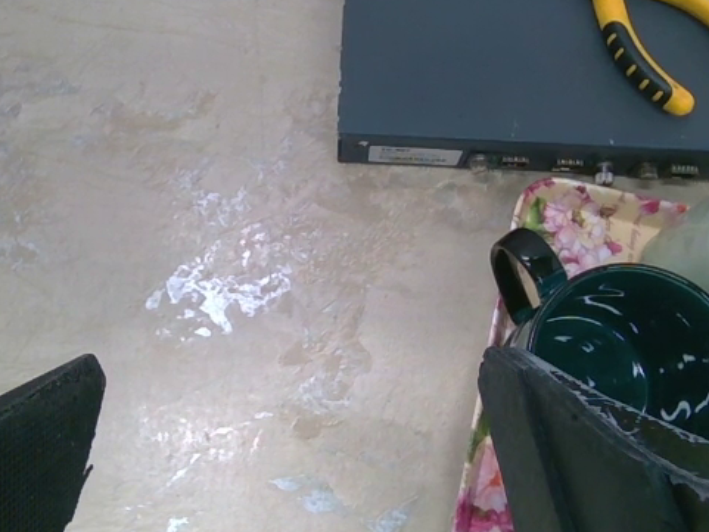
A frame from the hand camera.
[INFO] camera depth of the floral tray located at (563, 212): 357 mm.
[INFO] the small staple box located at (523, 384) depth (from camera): No small staple box visible.
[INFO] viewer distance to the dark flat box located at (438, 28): 339 mm.
